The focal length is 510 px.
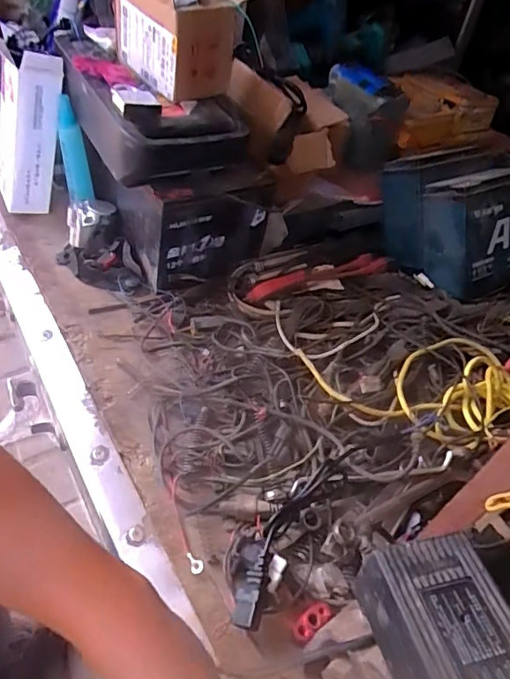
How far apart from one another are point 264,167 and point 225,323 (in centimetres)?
22.4

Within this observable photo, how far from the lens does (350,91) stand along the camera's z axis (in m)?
0.862

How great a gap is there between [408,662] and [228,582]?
226 millimetres

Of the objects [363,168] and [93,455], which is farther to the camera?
[363,168]

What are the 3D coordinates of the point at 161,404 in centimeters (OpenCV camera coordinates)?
(-11.3, 7.8, 61.6)

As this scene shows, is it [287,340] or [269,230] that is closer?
[287,340]

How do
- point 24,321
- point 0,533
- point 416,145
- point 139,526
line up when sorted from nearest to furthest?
point 0,533 < point 139,526 < point 24,321 < point 416,145

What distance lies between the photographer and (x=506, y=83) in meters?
1.117

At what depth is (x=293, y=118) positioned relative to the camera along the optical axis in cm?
69.8

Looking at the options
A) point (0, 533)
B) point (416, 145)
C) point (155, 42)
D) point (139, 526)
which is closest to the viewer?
point (0, 533)

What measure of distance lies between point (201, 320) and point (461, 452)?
1.202ft

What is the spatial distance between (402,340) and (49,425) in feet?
1.536

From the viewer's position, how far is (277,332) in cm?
69.5

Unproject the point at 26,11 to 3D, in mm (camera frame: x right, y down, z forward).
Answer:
(-515, -742, 1127)

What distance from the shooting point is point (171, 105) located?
24.18 inches

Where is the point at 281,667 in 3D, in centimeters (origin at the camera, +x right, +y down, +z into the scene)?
(2.2, 28.6, 45.6)

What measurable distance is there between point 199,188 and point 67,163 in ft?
0.781

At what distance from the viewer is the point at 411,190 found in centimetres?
78.3

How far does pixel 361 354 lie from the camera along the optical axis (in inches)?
27.42

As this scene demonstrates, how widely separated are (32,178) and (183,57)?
1.172ft

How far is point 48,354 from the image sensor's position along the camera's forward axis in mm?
658

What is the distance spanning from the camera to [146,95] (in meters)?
0.613

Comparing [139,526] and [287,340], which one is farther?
[287,340]
